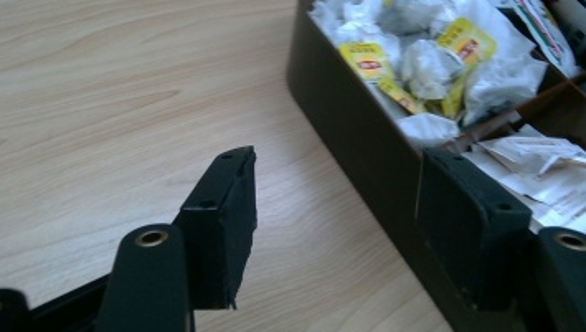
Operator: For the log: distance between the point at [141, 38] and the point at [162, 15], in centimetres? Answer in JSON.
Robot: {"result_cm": 2.6}
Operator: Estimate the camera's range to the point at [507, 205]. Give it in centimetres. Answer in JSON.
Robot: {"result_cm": 7.0}
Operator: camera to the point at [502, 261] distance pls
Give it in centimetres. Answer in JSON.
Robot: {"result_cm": 7.0}
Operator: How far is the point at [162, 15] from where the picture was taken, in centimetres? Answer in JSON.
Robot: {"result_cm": 25.0}
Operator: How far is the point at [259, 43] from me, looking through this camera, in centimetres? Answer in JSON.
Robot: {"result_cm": 25.1}
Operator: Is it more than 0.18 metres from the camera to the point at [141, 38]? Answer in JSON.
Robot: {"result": true}
